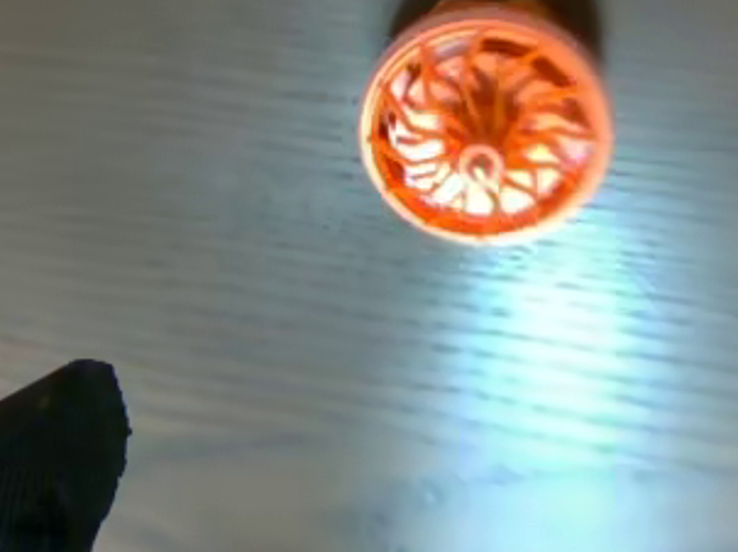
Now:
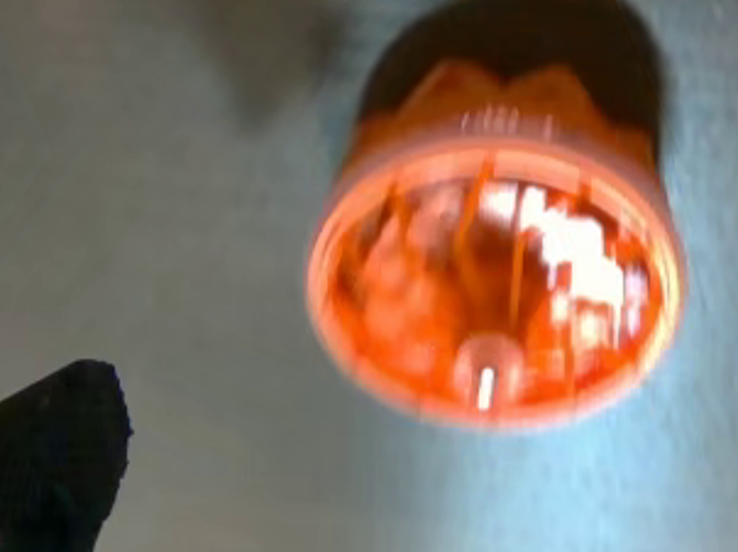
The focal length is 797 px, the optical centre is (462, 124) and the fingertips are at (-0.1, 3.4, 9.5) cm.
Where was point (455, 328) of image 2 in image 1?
[458, 148]
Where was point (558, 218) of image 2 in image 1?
[524, 75]
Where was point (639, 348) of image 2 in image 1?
[584, 172]
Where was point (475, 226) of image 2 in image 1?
[472, 80]
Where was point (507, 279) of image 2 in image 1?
[493, 113]
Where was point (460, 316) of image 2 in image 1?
[461, 139]
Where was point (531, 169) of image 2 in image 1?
[507, 41]
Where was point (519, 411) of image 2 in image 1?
[499, 220]
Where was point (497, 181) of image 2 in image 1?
[485, 50]
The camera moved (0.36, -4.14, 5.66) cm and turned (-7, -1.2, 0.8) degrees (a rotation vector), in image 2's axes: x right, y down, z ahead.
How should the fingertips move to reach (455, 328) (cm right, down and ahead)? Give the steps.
Same point in image 1: (458, 148)
Lens distortion: small
Without the rotation = (458, 148) rotated by (7, 1.2, -0.8) degrees = (474, 50)
Parallax in y = 50 − 328 = -278 px
Pixels from centre = 50 − 124 = -74 px
Depth = (focal length × move down − pixels from centre × move ahead) / parallax = (797 × (-4.14) − (-74) × 5.66) / (-278) = (-3299.58 − (-418.84)) / (-278) = -2880.74 / (-278) = 10.4 cm
Right of the camera = (x − centre x) × depth / focal length = (455 − 462) × 10.4 / 797 = -0.1 cm
Down from the camera = (y − centre y) × depth / focal length = (328 − 124) × 10.4 / 797 = 2.7 cm
From the fingertips = (right, down, depth) − fingertips = (-0.1, 2.7, 10.4) − (-0.1, 3.4, 9.5) = (0.0, -0.7, 0.9) cm
Between the fingers? maybe
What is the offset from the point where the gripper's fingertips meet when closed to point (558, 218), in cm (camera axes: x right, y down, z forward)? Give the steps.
Same point in image 1: (524, 75)
Lens distortion: small
Without the rotation = (524, 75) rotated by (7, 1.2, -0.8) degrees = (541, -25)
Parallax in y = -25 − 218 = -243 px
Pixels from centre = -25 − 124 = -149 px
Depth = (focal length × move down − pixels from centre × move ahead) / parallax = (797 × (-4.14) − (-149) × 5.66) / (-243) = (-3299.58 − (-843.34)) / (-243) = -2456.24 / (-243) = 10.1 cm
Right of the camera = (x − centre x) × depth / focal length = (558 − 462) × 10.1 / 797 = 1.2 cm
Down from the camera = (y − centre y) × depth / focal length = (218 − 124) × 10.1 / 797 = 1.2 cm
From the fingertips = (right, down, depth) − fingertips = (1.2, 1.2, 10.1) − (-0.1, 3.4, 9.5) = (1.3, -2.2, 0.6) cm
Between the fingers? maybe
